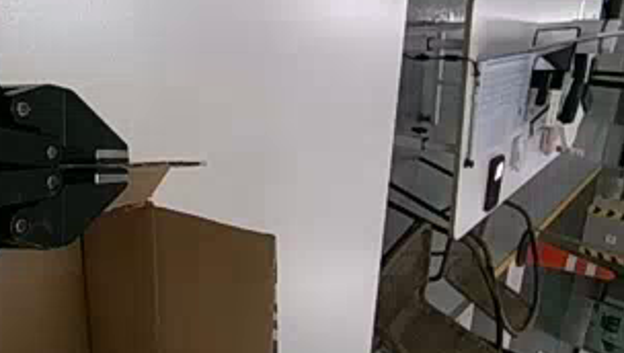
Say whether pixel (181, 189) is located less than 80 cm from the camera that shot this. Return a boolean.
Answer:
true
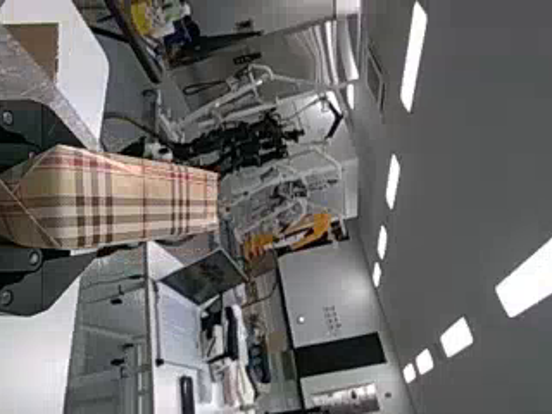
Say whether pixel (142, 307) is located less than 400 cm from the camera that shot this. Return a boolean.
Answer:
true
